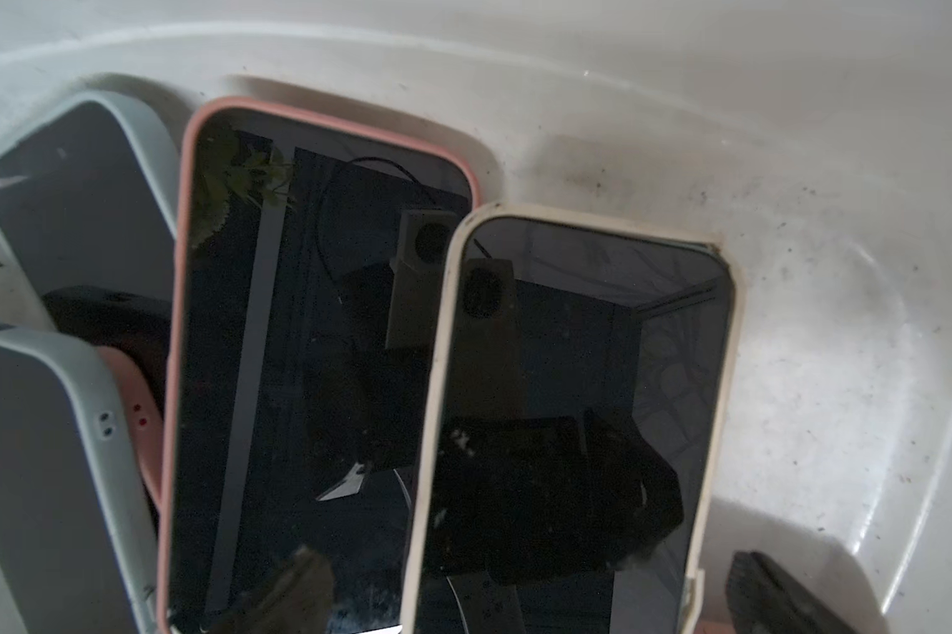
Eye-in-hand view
[INFO] the pink-cased phone at pixel (x=236, y=102) fingertip range: 125mm
